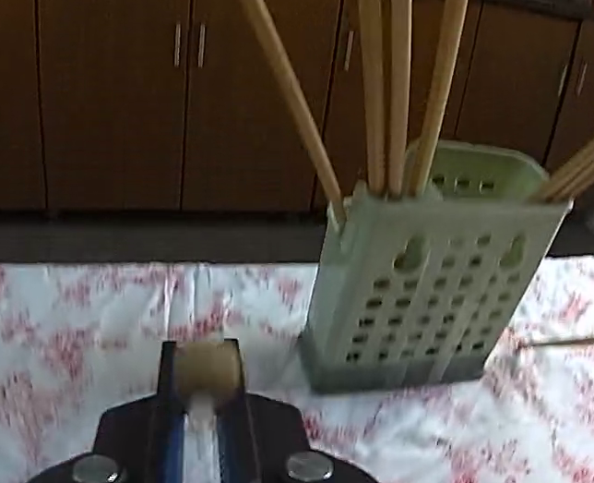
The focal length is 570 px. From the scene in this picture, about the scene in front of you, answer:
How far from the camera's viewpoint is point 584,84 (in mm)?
1634

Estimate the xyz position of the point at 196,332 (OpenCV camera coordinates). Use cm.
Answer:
(-6.6, 6.1, 37.2)

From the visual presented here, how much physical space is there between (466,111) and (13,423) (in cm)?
155.5

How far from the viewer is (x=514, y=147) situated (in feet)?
5.61

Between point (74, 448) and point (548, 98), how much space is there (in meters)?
1.74

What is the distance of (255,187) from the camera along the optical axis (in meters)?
1.59

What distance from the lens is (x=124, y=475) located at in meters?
0.07

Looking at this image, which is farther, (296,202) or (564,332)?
(296,202)

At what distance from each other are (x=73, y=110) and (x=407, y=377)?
48.72 inches

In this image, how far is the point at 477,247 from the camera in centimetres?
29.9

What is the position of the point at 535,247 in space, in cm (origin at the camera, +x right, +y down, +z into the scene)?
(14.0, 0.4, 31.2)

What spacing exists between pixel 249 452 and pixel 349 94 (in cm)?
147.4

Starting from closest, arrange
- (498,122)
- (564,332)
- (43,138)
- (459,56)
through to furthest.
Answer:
(564,332) → (43,138) → (459,56) → (498,122)

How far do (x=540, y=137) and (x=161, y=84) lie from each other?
119.3 centimetres

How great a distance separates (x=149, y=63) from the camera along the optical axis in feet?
4.31

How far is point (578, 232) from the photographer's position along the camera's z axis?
76.87 inches

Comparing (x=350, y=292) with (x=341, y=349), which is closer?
(x=350, y=292)

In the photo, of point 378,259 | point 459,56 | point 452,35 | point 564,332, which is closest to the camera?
point 452,35

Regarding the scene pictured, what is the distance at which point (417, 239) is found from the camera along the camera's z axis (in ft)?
0.94

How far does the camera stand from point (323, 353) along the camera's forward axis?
333mm

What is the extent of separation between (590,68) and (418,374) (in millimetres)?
1661

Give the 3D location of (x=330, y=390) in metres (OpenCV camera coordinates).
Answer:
(0.023, 0.093, 0.349)

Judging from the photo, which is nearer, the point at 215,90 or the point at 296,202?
the point at 215,90
